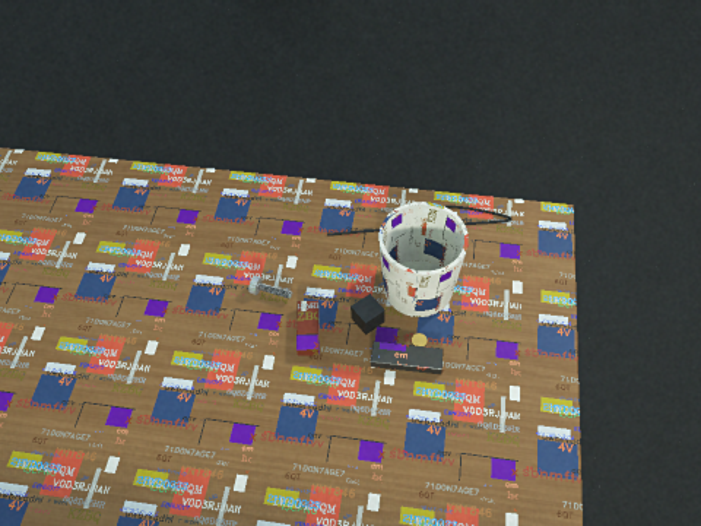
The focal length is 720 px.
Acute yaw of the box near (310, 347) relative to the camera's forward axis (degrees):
0
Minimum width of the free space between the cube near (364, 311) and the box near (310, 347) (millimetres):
41
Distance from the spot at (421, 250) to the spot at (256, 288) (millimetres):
223
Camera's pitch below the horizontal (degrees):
56
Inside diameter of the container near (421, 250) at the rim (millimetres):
97
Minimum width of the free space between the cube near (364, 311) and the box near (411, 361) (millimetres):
19
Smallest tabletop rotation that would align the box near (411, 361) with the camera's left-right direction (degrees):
7
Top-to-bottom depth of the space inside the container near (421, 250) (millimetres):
110
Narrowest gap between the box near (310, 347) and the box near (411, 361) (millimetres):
65
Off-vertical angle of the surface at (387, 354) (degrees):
90
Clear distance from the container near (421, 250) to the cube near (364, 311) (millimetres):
20
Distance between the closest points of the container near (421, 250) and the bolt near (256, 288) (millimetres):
119
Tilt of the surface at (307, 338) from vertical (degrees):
90
